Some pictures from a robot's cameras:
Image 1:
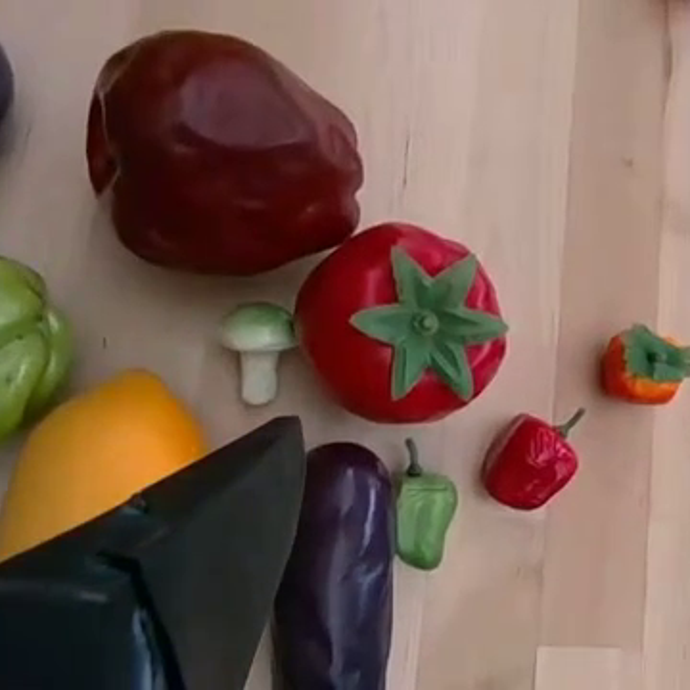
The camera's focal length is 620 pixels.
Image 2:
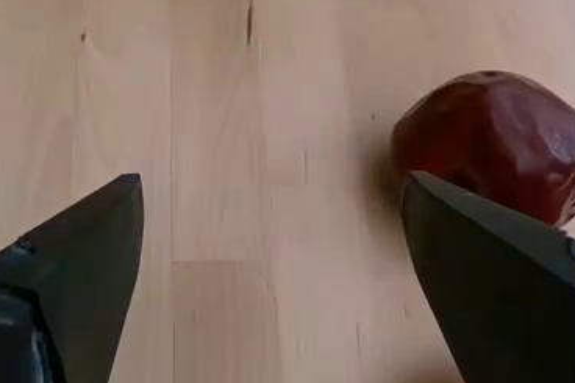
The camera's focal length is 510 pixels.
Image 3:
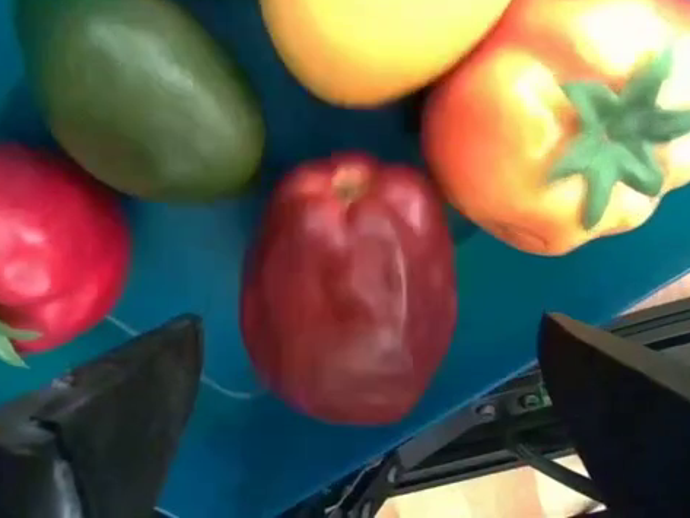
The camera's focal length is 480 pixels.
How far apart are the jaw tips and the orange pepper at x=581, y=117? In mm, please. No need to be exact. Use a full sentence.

The straight-line distance between the gripper tips and the orange pepper at x=581, y=117 is 76 mm.

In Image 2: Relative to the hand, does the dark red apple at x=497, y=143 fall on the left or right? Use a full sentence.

To center on the dark red apple at x=497, y=143, the arm must translate right.

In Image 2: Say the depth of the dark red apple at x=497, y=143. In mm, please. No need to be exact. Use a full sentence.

In camera coordinates, the dark red apple at x=497, y=143 has a depth of 188 mm.

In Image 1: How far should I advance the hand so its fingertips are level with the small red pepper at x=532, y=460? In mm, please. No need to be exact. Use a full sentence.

Depth-wise, along the approach, the small red pepper at x=532, y=460 lies in front of the fingers by 106 mm.

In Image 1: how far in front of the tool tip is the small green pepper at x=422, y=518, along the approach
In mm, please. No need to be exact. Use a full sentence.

The remaining forward travel before the fingers are even with the small green pepper at x=422, y=518 is 87 mm.

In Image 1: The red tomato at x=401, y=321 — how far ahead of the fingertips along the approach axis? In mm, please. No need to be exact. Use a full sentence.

Measured along the approach axis, the fingertips are short of the red tomato at x=401, y=321 by 82 mm.

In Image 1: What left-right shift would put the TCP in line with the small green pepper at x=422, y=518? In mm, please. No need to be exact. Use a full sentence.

With respect to the gripper tips, the lateral displacement of the small green pepper at x=422, y=518 is 14 mm left.

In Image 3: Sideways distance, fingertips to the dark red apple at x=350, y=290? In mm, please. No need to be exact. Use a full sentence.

The arm's lateral step to align the jaws with the dark red apple at x=350, y=290 is 4 mm left.

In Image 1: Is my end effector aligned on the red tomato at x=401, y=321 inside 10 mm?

no

